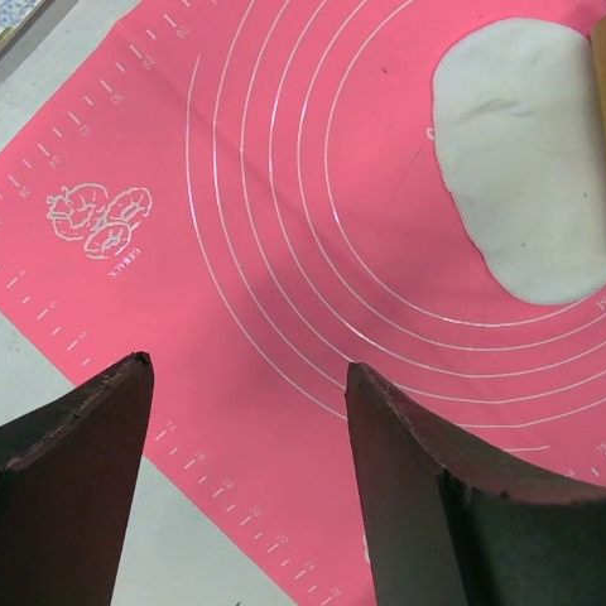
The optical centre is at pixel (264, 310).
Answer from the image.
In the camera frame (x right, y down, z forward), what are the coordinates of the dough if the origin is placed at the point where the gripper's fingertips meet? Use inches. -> (4.3, -3.8, 3.0)
